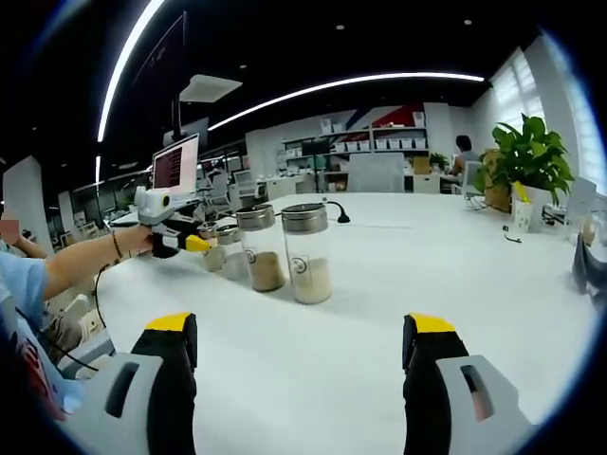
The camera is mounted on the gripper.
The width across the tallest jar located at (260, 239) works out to 1.9 inches.
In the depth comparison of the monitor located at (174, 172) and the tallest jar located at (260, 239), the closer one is the tallest jar.
